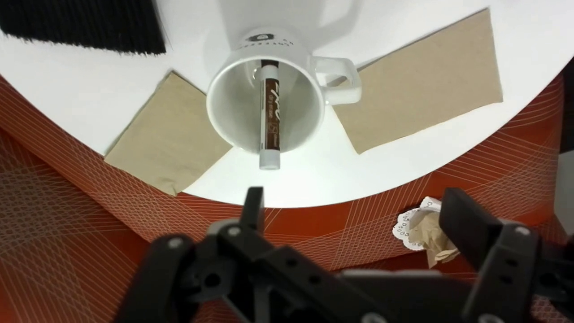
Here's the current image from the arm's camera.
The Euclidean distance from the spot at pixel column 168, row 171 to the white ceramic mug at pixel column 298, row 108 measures 22.0 cm.
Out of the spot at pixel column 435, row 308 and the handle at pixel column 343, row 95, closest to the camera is the spot at pixel column 435, row 308.
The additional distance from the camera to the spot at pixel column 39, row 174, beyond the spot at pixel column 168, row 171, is 36.2 cm.
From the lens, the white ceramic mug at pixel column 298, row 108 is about 30.4 cm away.
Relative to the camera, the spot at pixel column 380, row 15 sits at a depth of 29.9 cm.
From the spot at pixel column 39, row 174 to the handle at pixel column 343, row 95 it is 84.0 cm.
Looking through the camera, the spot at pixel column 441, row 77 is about 33.8 cm away.
